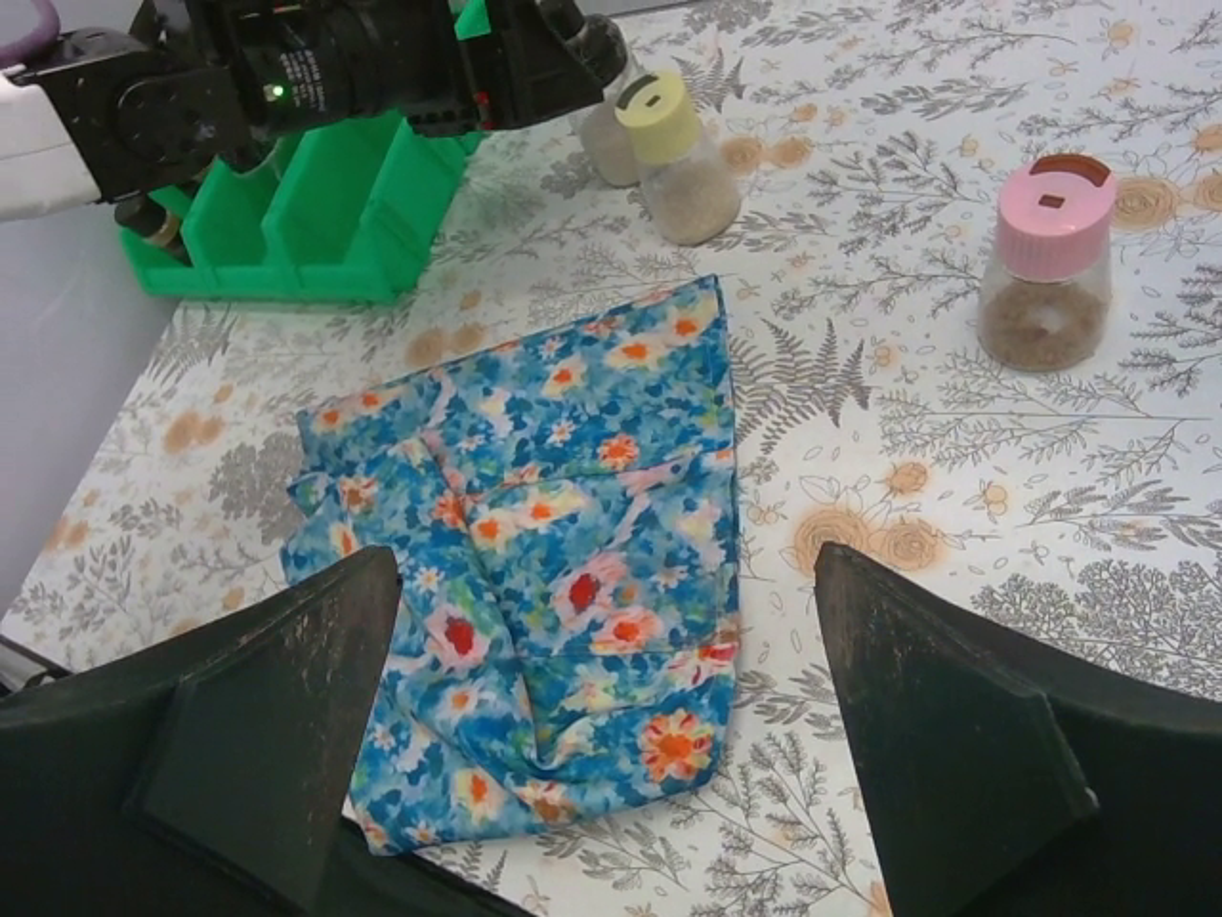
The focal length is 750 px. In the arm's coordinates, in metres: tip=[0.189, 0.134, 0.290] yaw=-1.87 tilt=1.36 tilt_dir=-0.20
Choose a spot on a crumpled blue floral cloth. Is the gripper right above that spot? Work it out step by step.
Crumpled blue floral cloth: at (554, 554)
Where the gripper would land: (834, 733)
Gap right in the picture ~ -0.157 m
Gap up in the picture ~ 0.113 m
Picture right, in the arm's axes = (cos(yaw), sin(yaw)) = (cos(-1.87), sin(-1.87)) = (-0.295, -0.956)
Picture up, in the arm's axes = (-sin(yaw), cos(yaw)) = (0.956, -0.295)
Move = gap right * picture right + gap up * picture up = -0.157 * (-0.295, -0.956) + 0.113 * (0.956, -0.295) = (0.154, 0.117) m
Target = tip + move = (0.189, 0.134) + (0.154, 0.117) = (0.343, 0.251) m
Length of the move = sqrt(0.154**2 + 0.117**2) = 0.193 m
Lined up (within 0.02 m)? 0.193 >= 0.02, so no
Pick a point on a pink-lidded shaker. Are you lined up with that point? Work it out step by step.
Pink-lidded shaker: at (1047, 268)
Where the gripper would land: (834, 733)
Gap right in the picture ~ 0.133 m
Gap up in the picture ~ 0.186 m
Picture right, in the arm's axes = (cos(yaw), sin(yaw)) = (cos(-1.87), sin(-1.87)) = (-0.295, -0.956)
Picture up, in the arm's axes = (-sin(yaw), cos(yaw)) = (0.956, -0.295)
Move = gap right * picture right + gap up * picture up = 0.133 * (-0.295, -0.956) + 0.186 * (0.956, -0.295) = (0.139, -0.182) m
Target = tip + move = (0.189, 0.134) + (0.139, -0.182) = (0.328, -0.048) m
Length of the move = sqrt(0.139**2 + (-0.182)**2) = 0.229 m
Lined up (within 0.02 m)? 0.229 >= 0.02, so no
